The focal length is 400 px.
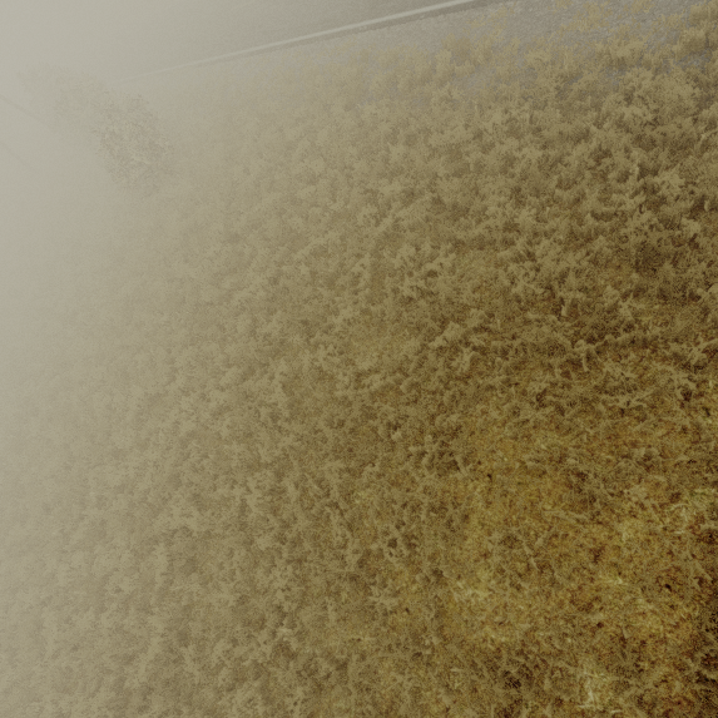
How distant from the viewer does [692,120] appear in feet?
25.0

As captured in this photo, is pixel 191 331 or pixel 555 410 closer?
pixel 555 410

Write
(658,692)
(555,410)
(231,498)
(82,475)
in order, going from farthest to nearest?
(82,475) → (231,498) → (555,410) → (658,692)

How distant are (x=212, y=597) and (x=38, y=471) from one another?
859cm

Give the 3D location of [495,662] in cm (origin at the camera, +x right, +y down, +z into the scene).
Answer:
(190, 423, 559)

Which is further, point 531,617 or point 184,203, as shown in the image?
point 184,203

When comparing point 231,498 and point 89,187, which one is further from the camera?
point 89,187

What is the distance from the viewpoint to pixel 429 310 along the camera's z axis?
7.96 meters

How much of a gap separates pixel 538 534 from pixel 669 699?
210cm

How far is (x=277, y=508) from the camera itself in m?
8.19

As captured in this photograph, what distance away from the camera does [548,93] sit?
9.15 metres

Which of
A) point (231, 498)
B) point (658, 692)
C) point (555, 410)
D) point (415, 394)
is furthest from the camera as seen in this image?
point (231, 498)

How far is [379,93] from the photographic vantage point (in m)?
12.2

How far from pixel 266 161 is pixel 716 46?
450 inches

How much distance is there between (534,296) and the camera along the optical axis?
736 cm

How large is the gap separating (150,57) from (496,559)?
34.1 m

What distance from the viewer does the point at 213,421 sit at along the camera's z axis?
9.68 m

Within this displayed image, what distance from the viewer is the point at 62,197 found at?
2401 cm

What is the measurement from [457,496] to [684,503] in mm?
2981

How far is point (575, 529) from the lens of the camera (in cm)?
582

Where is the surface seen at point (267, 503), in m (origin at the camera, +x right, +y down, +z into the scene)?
(-1.86, 2.93, 8.02)
